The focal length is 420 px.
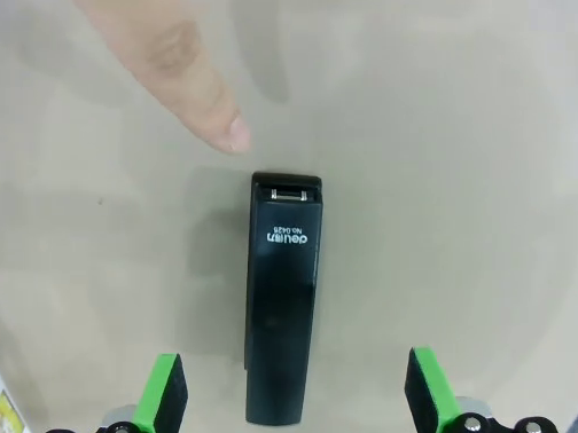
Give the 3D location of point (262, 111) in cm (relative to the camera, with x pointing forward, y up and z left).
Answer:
(18.1, 4.7, 1.2)

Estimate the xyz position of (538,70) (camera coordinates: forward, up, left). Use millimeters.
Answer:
(174, 76, -124)

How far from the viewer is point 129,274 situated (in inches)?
8.31

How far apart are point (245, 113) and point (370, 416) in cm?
21.5

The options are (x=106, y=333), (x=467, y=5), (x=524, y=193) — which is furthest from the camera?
(x=106, y=333)

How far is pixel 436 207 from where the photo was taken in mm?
202

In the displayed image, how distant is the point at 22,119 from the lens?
0.175m

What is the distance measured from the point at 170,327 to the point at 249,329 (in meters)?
0.071

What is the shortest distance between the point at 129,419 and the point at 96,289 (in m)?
0.139

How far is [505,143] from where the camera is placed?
189 mm

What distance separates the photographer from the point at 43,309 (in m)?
0.219

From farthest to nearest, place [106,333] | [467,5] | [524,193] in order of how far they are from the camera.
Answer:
[106,333], [524,193], [467,5]

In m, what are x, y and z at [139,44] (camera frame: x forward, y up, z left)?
(0.160, 0.074, 0.064)

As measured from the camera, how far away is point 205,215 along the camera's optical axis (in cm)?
20.0

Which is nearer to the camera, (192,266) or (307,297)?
(307,297)

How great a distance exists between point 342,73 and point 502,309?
171 millimetres

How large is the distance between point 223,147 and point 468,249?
139mm

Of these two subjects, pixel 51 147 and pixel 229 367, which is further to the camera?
pixel 229 367

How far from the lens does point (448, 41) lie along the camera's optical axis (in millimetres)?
170

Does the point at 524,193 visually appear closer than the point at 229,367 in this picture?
Yes

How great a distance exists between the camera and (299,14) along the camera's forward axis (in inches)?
6.50

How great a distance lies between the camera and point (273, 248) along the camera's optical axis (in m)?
0.165

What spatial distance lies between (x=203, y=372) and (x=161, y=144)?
0.141 m
